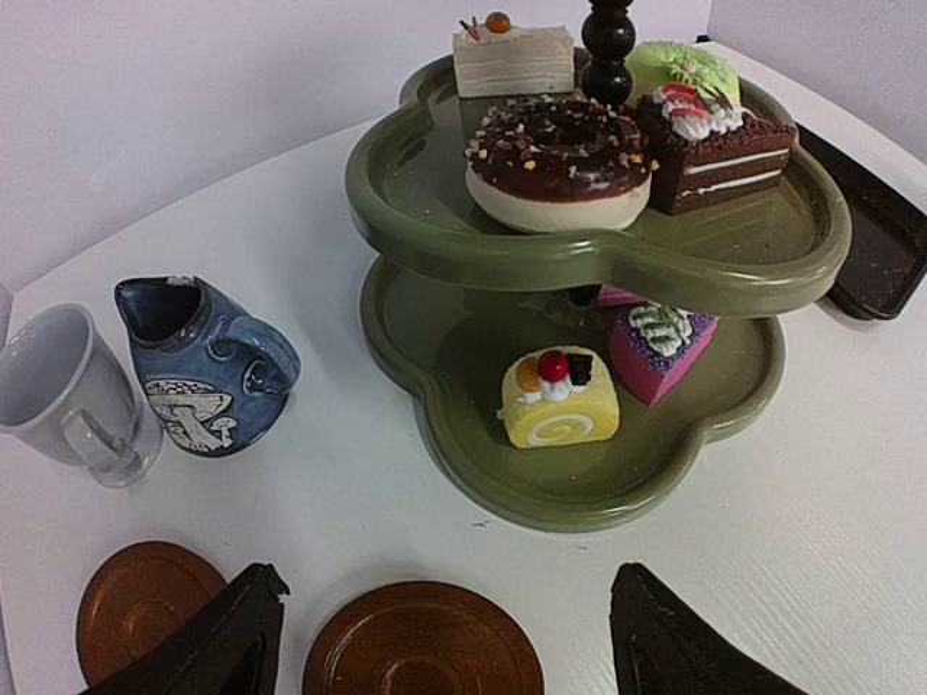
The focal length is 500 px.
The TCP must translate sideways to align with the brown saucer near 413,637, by 16 mm left.
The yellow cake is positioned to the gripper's right.
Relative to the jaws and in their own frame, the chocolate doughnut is 34 mm right, 74 mm up and 95 mm forward.
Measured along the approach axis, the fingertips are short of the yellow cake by 130 mm.
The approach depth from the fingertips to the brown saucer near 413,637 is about 60 mm.
